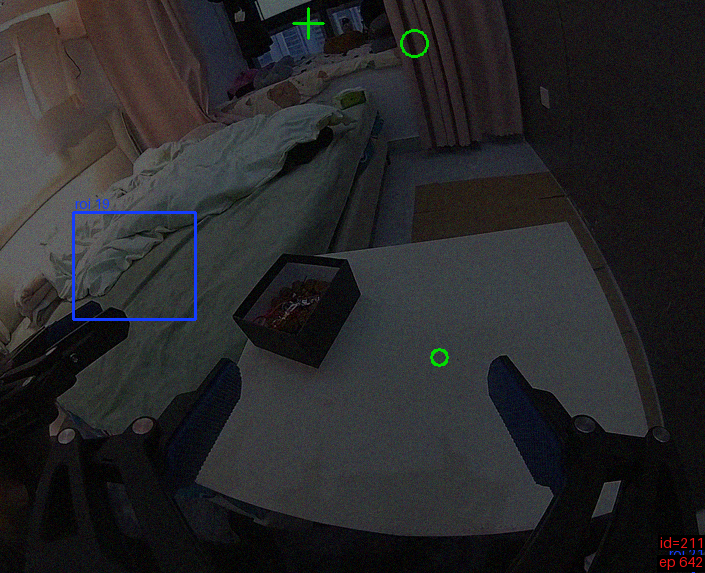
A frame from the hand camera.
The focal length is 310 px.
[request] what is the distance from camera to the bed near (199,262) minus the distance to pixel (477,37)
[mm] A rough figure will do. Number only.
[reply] -502
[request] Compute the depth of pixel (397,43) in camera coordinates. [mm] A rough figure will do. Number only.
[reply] 1364
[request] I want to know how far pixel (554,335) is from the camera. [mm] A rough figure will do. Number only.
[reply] 270
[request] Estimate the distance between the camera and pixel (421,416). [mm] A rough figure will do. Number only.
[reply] 268
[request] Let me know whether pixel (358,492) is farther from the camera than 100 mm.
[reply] Yes
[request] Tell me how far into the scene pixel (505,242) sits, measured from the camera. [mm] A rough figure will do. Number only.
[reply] 386
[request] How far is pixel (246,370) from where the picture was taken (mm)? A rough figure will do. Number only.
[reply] 372
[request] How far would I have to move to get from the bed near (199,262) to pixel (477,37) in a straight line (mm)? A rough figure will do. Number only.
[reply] 1631
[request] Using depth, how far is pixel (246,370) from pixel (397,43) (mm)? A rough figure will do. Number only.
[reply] 1811
